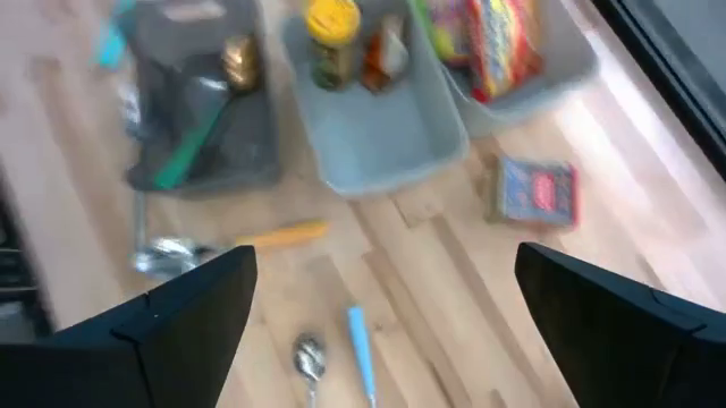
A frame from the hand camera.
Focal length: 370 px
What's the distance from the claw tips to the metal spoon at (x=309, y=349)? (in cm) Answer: 28.8 centimeters.
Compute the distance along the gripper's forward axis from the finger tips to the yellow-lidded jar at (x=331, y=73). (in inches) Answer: 12.4 inches.
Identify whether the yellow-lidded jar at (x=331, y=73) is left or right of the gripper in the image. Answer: Left.
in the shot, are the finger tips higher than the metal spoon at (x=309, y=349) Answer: Yes.
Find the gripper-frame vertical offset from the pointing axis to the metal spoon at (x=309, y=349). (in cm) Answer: 20.7 centimeters down.
